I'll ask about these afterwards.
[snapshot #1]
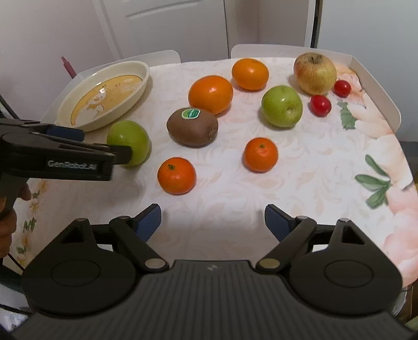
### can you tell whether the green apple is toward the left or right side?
left

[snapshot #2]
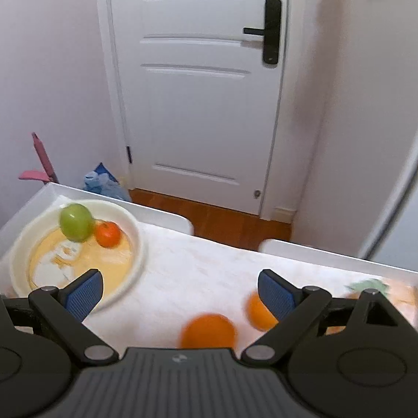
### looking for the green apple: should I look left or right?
left

